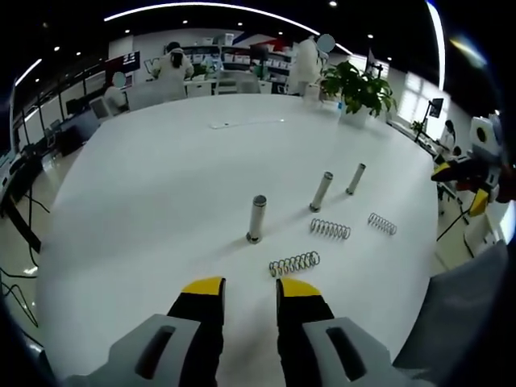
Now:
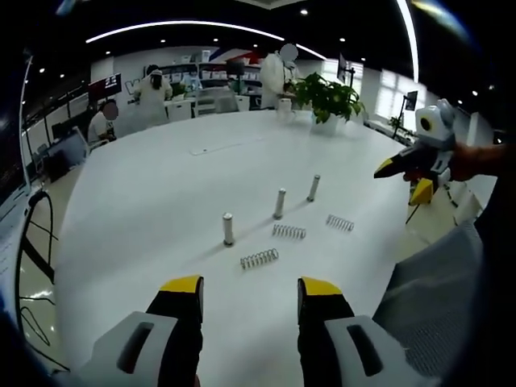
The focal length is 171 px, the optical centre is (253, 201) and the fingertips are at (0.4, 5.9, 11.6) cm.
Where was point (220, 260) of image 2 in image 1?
[243, 259]
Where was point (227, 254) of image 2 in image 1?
[252, 252]
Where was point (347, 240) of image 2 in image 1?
[389, 246]
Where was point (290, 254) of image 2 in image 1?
[331, 258]
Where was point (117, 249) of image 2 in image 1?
[115, 232]
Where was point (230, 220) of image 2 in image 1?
[263, 207]
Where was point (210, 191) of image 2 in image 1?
[232, 169]
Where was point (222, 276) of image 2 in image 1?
[247, 279]
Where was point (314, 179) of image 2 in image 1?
[359, 168]
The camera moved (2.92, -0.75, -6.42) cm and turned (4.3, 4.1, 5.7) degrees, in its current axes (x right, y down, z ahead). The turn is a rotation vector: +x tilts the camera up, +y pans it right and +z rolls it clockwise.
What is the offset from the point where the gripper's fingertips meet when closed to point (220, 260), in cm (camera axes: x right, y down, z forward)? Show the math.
Same point in image 1: (243, 259)
Lens distortion: too large to triangulate
Depth ~ 22.5 cm
Right of the camera ~ -4.6 cm
Down from the camera ~ 8.3 cm
Offset = (right, down, depth) - fingertips = (-4.6, 8.3, 22.5) - (0.4, 5.9, 11.6) = (-5.0, 2.4, 10.9) cm
Between the fingers? no
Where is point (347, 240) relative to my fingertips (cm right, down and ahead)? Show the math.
Same point in image 1: (389, 246)
Lens distortion: too large to triangulate
Depth ~ 26.1 cm
Right of the camera ~ 16.5 cm
Down from the camera ~ 6.9 cm
Offset = (right, down, depth) - fingertips = (16.5, 6.9, 26.1) - (0.4, 5.9, 11.6) = (16.1, 1.0, 14.5) cm
Between the fingers? no
